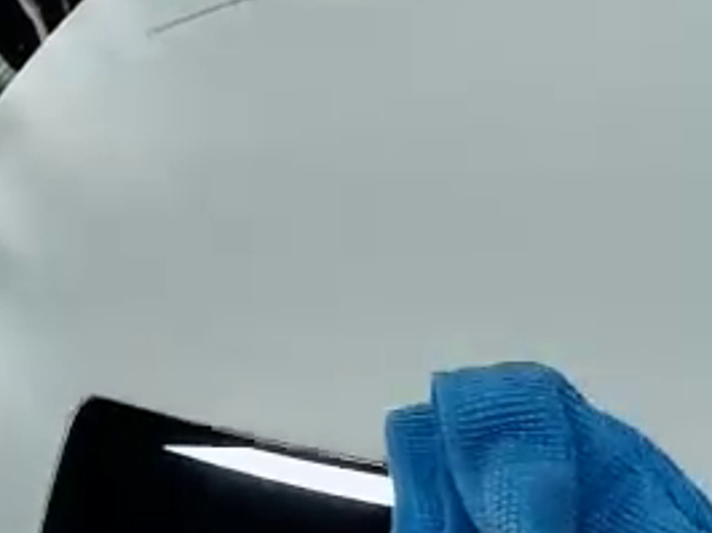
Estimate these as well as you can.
Camera-to-surface at 595,154 range? Measure in m. Use a full sentence. -> From the viewpoint of this photo, the surface at 595,154 is 0.187 m away.
Which of the surface at 464,68 and the surface at 630,445 is at the front, depth-wise? Use a full sentence. -> Looking at the surface at 464,68 and the surface at 630,445, what sits nearer the lens is the surface at 630,445.
Of the surface at 78,33 and the surface at 354,491, which one is farther from the camera? Use a full sentence. -> Comparing the surface at 78,33 and the surface at 354,491, the more distant object is the surface at 78,33.
Need the closer of the surface at 622,478 and the surface at 234,191 to the camera. Use a full sentence. -> In this photo, of the surface at 622,478 and the surface at 234,191, the one closer to the camera is the surface at 622,478.
